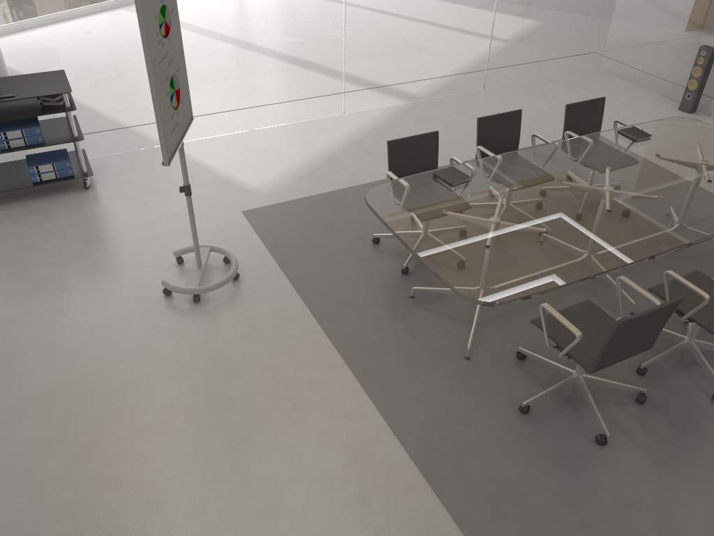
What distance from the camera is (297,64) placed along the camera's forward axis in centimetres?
619

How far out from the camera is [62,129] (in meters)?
5.17

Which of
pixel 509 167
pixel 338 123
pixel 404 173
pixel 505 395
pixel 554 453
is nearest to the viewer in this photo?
pixel 554 453

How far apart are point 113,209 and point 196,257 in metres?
1.30

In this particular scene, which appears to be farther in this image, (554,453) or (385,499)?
(554,453)

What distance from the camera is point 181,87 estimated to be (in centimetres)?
367

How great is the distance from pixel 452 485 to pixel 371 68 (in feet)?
15.8

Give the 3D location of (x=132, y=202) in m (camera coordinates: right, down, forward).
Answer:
(-1.86, -0.54, 5.11)

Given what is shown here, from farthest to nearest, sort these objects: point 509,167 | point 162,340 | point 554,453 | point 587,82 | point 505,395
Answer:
point 587,82
point 509,167
point 162,340
point 505,395
point 554,453

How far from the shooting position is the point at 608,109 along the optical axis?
702 centimetres

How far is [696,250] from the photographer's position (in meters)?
4.71

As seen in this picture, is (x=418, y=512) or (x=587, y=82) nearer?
(x=418, y=512)

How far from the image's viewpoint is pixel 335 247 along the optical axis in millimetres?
4636

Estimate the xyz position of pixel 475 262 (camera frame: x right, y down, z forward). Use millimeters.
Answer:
(624, -31, 3267)

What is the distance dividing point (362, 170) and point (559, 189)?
2163 millimetres

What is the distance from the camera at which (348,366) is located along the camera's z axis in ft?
11.9

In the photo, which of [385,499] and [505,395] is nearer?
[385,499]

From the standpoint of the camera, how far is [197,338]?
380 centimetres

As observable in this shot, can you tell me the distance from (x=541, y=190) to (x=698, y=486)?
1868 mm

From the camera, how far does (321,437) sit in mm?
3214

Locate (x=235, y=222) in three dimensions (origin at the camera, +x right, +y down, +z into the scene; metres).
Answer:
(-0.96, -0.36, 4.89)

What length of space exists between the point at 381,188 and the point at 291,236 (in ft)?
3.59

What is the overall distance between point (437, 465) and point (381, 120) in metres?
4.37
